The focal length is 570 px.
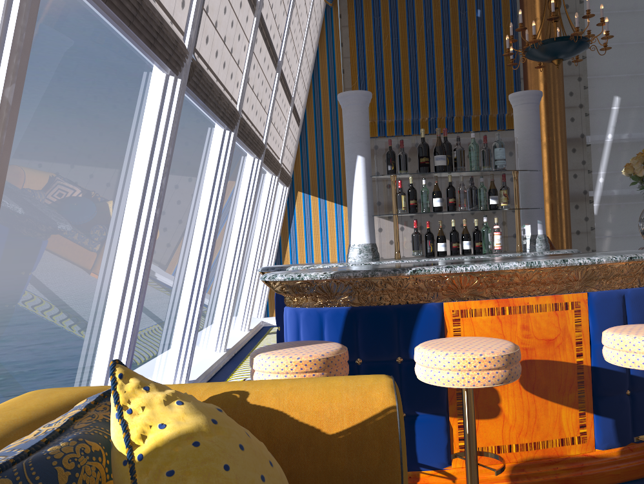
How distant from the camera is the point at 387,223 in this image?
3879 millimetres

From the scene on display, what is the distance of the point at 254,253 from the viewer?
25.3 feet

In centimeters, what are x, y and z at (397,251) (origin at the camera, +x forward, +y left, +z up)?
(376, -50, -6)

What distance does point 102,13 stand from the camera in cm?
237

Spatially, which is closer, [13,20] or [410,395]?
[13,20]

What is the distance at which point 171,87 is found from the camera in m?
3.20

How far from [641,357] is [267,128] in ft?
15.7

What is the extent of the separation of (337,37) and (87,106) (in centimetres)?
1613

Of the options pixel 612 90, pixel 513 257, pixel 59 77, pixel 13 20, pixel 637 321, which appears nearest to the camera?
pixel 13 20

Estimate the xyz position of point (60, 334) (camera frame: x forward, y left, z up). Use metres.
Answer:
(21.07, 9.51, -3.37)

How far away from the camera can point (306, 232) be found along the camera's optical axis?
30.3ft

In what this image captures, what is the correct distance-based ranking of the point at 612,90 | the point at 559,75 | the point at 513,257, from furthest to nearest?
the point at 612,90
the point at 559,75
the point at 513,257

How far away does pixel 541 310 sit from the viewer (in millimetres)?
2589

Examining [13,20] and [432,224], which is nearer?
[13,20]

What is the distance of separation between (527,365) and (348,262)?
5.01 feet

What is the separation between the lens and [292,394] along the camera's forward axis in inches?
54.2

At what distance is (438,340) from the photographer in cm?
222

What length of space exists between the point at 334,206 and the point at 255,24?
4692 mm

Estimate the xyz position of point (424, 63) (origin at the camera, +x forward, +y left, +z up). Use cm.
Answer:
(904, -161, 282)

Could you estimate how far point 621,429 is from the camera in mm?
2650

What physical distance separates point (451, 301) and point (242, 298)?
415 inches

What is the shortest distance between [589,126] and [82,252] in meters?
18.2

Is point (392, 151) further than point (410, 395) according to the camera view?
Yes
